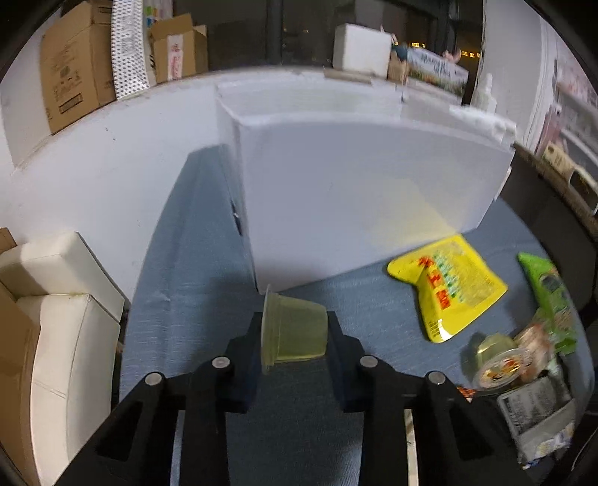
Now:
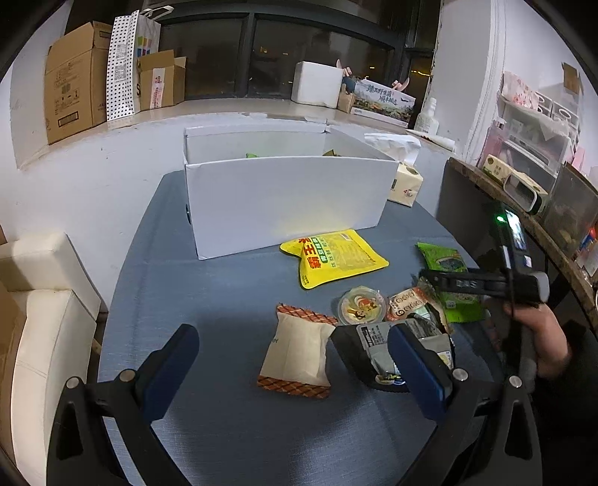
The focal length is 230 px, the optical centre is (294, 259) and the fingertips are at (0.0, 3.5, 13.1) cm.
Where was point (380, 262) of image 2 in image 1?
[498, 285]
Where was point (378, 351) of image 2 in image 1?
[529, 440]
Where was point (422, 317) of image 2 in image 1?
[554, 374]
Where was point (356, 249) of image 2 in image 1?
[473, 267]
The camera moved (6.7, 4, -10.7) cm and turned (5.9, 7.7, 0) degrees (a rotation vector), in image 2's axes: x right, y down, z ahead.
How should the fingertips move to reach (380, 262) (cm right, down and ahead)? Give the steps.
Same point in image 1: (498, 285)
Lens distortion: too large to triangulate
Depth by eye: about 29.1 cm
Right of the camera: about 11.3 cm
Down from the camera: about 0.4 cm
Offset = (right, down, depth) - fingertips = (11.3, 0.4, 29.1) - (0.0, 3.5, 13.1) = (11.3, -3.1, 16.0) cm
Would closing now pinch that exact spot? no
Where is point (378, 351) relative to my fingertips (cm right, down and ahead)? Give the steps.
Same point in image 1: (529, 440)
Lens distortion: too large to triangulate
Depth by eye: about 16.0 cm
Right of the camera: about 6.4 cm
Down from the camera: about 7.1 cm
Offset = (right, down, depth) - fingertips = (6.4, 7.1, 16.0) - (0.0, 3.5, 13.1) = (6.4, 3.6, 2.9) cm
Would closing now pinch that exact spot? no
